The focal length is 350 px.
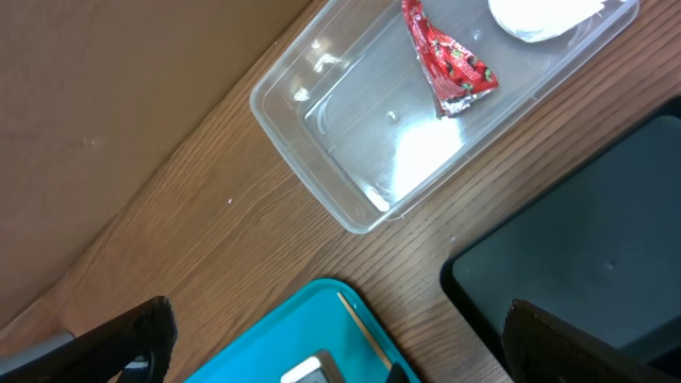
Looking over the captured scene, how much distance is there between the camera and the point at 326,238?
43.6 cm

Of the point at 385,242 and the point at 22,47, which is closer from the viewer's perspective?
the point at 22,47

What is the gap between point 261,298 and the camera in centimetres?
46.6

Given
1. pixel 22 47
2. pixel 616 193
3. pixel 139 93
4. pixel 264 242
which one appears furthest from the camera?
pixel 264 242

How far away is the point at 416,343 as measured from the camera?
15.52 inches

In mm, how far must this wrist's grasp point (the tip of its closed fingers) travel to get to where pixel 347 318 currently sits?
348

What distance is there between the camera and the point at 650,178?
0.323 metres

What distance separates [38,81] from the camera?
12.14 inches

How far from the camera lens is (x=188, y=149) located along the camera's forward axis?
50.9 cm

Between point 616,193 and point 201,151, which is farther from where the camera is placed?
point 201,151

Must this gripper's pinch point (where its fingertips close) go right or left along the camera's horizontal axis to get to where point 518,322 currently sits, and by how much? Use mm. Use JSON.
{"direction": "right", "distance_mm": 47}

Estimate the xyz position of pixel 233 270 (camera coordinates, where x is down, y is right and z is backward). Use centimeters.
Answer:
(11.3, -14.5, -48.2)

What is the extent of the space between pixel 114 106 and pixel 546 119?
46.5 centimetres

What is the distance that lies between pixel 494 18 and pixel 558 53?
74mm

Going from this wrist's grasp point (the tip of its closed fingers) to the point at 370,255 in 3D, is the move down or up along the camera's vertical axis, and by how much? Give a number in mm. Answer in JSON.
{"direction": "down", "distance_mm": 44}

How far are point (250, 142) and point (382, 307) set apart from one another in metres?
0.277

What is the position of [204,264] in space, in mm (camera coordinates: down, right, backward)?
(108, -192, -499)

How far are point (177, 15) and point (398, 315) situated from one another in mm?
400

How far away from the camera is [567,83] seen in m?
0.349

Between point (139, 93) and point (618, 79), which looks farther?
point (139, 93)

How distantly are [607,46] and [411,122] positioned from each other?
0.662 ft

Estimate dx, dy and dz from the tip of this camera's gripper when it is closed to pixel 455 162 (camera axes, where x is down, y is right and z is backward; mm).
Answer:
(-63, 119, -252)

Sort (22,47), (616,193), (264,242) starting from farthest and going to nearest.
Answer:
(264,242), (616,193), (22,47)

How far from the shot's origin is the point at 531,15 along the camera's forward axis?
0.330 m

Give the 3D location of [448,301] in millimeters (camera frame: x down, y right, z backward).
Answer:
(124, 124, -384)

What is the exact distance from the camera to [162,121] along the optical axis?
44.9 cm

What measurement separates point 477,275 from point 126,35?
0.428m
